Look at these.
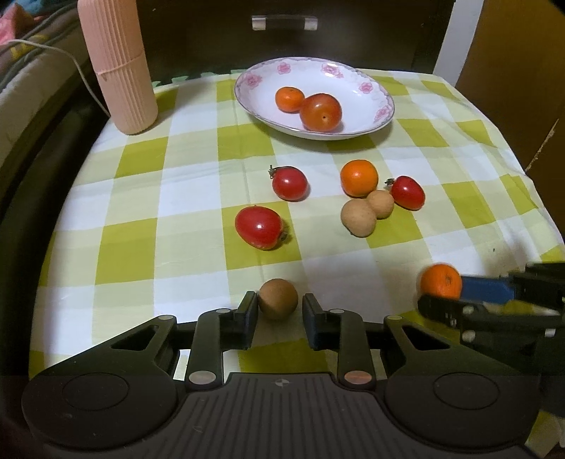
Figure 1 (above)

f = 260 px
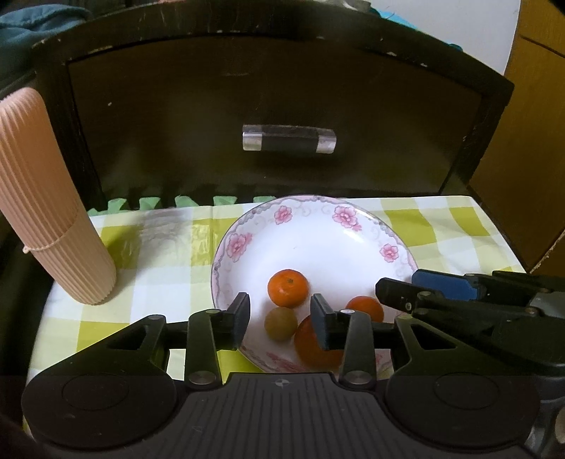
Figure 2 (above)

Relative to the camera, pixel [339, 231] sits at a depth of 27.0 centimetres.
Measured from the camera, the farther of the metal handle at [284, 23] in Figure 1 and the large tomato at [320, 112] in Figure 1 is the metal handle.
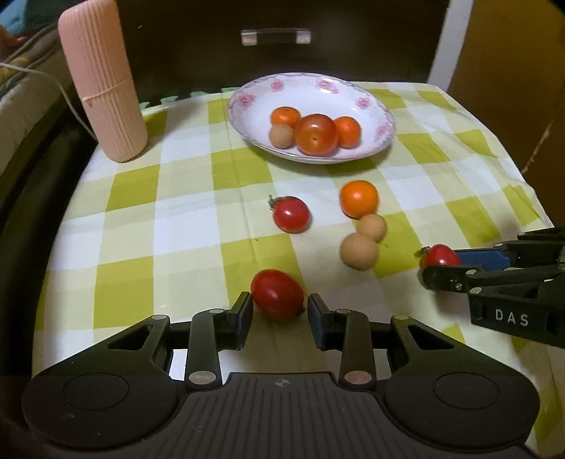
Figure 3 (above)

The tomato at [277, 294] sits 14.7 centimetres from the camera.
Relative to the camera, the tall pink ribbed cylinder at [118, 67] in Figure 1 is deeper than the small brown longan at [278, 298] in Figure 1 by 3.2 centimetres.
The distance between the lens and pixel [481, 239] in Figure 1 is 21.0 centimetres.
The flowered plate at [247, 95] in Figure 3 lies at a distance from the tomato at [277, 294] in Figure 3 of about 24.7 centimetres.
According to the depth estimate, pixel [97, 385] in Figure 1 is 4.8 centimetres from the camera.
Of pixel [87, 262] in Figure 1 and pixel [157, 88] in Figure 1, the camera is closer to pixel [87, 262] in Figure 1.
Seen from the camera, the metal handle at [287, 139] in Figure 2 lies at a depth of 23.8 centimetres.
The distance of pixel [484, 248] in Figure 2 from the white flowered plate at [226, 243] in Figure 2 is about 32.2 centimetres.
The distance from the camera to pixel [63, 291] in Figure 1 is 16.2 centimetres.
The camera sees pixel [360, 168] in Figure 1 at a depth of 21.2 centimetres.
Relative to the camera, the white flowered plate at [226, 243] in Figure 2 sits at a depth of 22.2 centimetres.
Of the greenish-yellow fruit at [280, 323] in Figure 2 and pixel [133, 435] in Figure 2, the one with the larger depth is the greenish-yellow fruit at [280, 323] in Figure 2.
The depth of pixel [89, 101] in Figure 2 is 18.6 centimetres.
